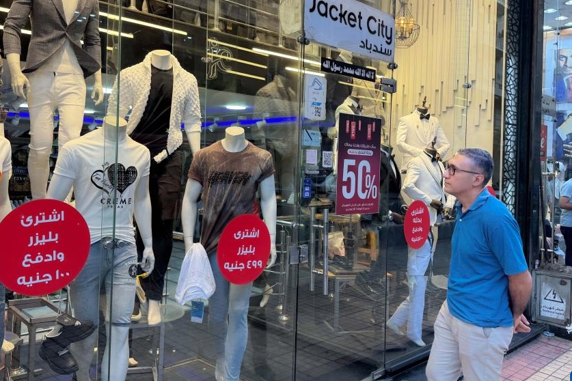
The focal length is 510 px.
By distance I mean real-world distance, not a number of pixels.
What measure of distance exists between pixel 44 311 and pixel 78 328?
168 millimetres

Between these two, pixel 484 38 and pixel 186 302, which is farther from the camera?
pixel 484 38

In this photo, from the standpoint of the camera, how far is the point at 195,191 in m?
2.49

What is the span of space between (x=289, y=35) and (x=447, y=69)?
227 centimetres

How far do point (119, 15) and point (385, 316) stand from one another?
2.79m

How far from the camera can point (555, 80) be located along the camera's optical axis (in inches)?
248

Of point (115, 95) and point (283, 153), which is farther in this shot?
point (283, 153)

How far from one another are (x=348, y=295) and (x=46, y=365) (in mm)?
2327

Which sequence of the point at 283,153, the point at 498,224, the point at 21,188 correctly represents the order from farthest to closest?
1. the point at 283,153
2. the point at 498,224
3. the point at 21,188

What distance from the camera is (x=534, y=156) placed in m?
5.39

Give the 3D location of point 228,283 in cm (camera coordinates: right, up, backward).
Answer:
(-29, -47, -260)

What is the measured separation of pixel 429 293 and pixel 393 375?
792mm

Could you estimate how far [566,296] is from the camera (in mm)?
4758

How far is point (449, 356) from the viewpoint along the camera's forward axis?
2430mm

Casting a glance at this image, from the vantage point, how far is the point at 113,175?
2.11m

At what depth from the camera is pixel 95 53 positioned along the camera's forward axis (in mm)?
2148

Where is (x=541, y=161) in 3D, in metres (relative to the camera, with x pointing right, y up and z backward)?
(2.76, 0.31, -5.57)

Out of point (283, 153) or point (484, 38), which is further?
point (484, 38)

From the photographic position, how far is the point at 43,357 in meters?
2.01

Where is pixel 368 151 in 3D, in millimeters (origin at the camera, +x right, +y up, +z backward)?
(575, 271, -3590)

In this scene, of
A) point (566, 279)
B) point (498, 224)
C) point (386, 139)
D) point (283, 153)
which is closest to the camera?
point (498, 224)

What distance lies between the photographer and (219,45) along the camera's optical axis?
280 centimetres

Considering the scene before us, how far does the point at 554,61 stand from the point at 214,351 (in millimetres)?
5698
